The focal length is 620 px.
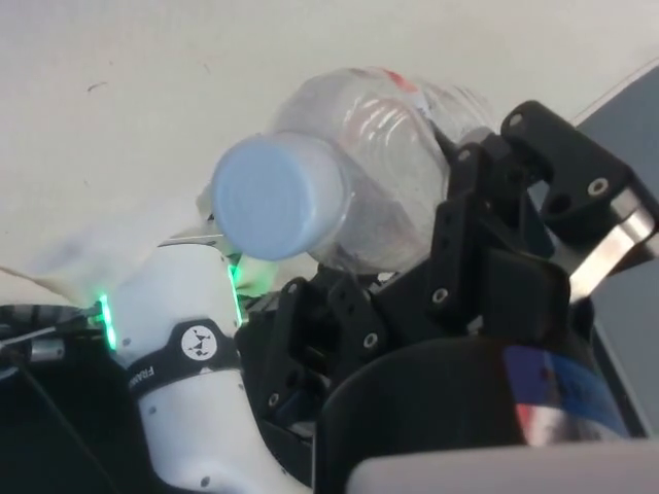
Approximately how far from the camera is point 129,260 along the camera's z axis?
2.099 feet

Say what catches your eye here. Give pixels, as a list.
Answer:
- bottle [381, 155]

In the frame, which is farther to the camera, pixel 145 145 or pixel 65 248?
pixel 65 248

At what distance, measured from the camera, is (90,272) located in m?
0.648

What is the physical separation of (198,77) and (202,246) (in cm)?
26.4

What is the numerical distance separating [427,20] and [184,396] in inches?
16.48

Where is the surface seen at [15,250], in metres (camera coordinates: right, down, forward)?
(-0.305, -0.007, 0.611)

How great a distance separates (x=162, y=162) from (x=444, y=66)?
0.865ft

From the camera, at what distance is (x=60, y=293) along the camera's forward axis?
662 mm

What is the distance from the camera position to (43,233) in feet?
1.960

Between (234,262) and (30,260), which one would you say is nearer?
(30,260)

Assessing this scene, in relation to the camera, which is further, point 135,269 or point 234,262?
point 234,262

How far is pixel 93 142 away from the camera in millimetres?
498

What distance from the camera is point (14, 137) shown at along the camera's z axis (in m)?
0.464

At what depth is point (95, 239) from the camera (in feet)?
2.027

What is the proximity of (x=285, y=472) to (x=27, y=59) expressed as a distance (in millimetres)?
456

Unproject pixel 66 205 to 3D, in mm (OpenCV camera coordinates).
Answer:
(-239, -48, 569)

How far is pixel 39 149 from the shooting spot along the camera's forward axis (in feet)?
1.596
